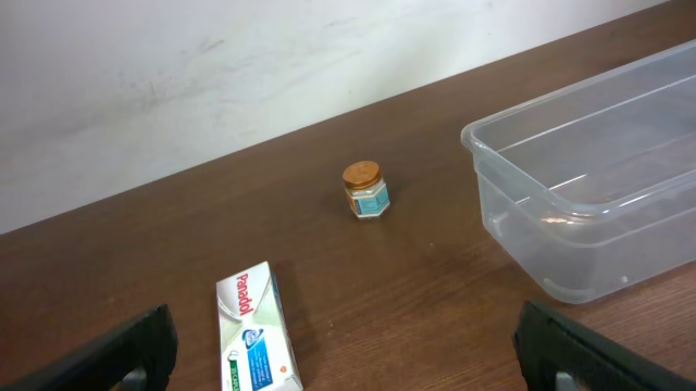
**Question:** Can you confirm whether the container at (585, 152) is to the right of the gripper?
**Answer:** Yes.

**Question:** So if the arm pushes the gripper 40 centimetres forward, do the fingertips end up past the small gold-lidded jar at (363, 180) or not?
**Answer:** Yes.

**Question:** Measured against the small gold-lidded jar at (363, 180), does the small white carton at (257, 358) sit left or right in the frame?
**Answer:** Left.

